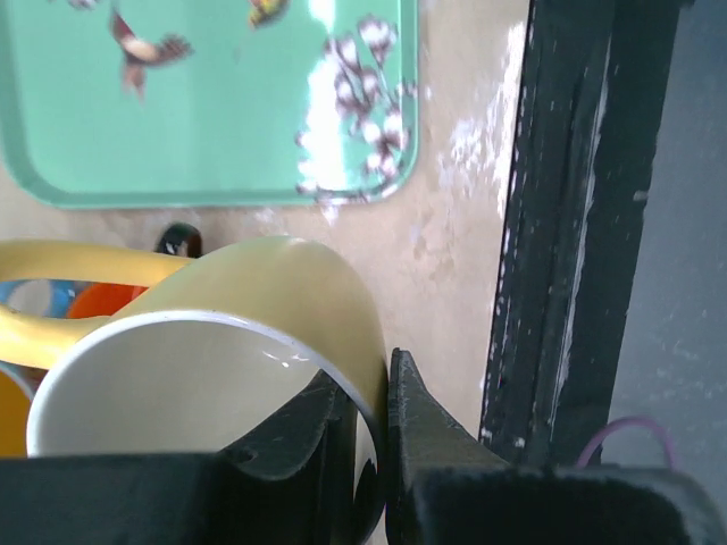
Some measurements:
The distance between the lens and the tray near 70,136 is 15.1 inches.
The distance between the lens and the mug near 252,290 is 4.6 inches.
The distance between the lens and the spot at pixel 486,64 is 14.5 inches.
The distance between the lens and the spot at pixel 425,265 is 15.6 inches.
